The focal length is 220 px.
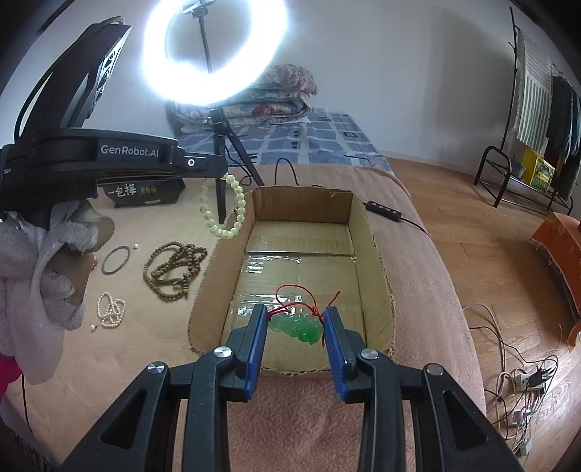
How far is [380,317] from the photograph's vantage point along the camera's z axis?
19.0 cm

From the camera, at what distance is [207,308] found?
199 mm

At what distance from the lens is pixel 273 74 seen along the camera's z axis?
795mm

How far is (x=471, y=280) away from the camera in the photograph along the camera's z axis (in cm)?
64.4

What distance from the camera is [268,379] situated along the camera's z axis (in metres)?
0.189

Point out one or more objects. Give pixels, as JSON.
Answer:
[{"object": "white pearl strand", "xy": [110, 310]}, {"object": "red cord", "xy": [295, 301]}, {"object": "dark bangle", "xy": [116, 260]}]

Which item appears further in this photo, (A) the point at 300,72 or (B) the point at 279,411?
(A) the point at 300,72

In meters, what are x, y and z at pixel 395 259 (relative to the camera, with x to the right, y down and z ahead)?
(0.152, 0.015, 0.307)

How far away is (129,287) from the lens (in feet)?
0.886

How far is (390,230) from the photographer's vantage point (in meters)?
0.355

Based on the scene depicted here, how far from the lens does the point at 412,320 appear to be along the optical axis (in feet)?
0.759

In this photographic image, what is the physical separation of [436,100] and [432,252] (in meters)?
1.612

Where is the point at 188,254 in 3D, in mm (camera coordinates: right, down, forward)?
(-155, 7, 308)

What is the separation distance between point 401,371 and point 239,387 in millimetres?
59

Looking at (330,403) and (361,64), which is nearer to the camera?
(330,403)

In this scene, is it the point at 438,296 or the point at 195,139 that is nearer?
the point at 438,296

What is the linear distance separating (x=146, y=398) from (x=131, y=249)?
1.252 ft

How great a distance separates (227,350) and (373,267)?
193 mm
